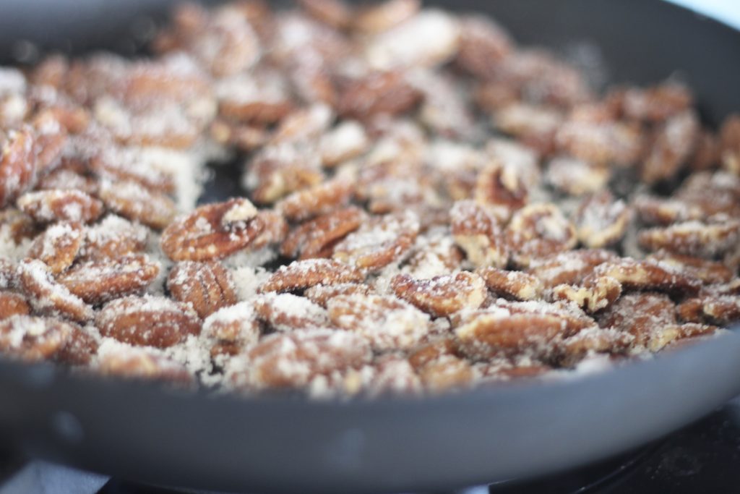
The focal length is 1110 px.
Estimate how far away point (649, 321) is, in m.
0.29
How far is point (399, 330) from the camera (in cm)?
27.4
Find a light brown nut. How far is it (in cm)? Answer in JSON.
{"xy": [301, 358], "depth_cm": 25.7}
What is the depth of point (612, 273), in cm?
30.4
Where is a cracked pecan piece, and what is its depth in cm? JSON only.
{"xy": [147, 320], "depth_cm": 28.6}
